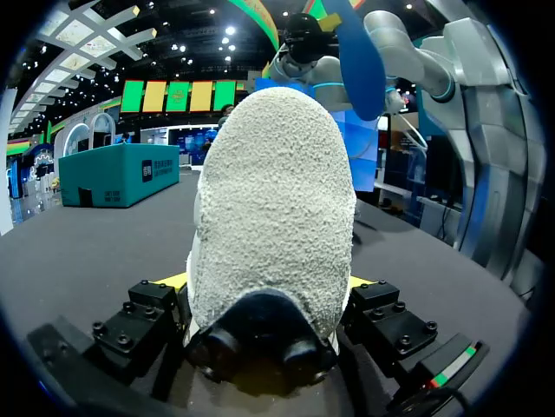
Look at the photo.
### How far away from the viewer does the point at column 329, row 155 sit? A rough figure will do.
about 3 in

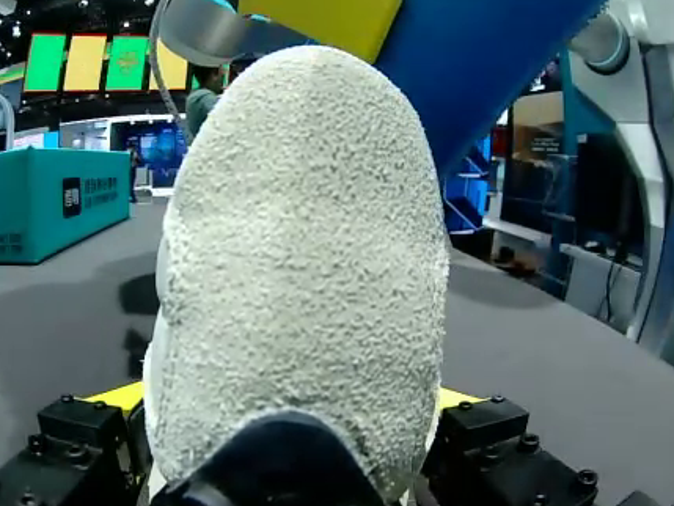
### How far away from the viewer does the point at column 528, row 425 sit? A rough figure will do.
about 5 in

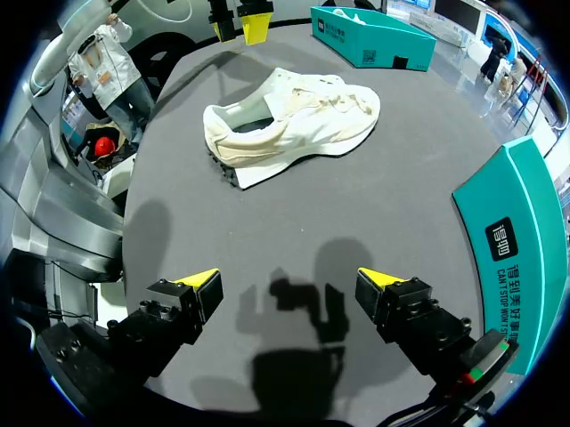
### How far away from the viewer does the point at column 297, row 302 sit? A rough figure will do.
about 8 in

